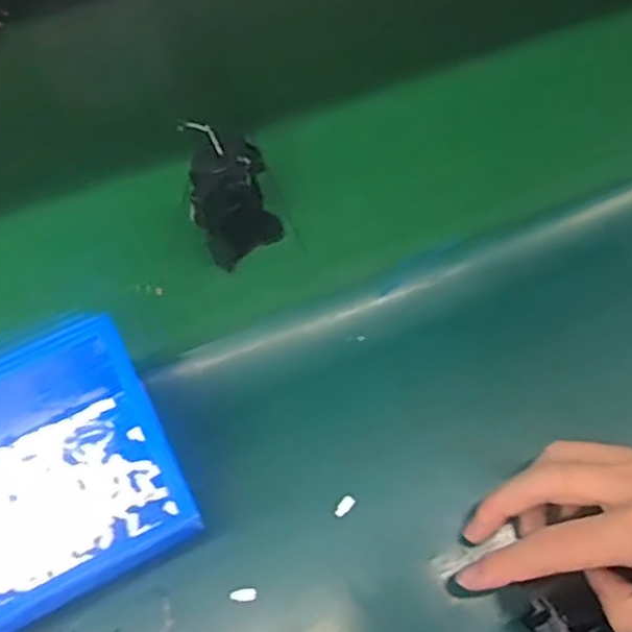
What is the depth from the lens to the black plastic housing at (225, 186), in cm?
43.0
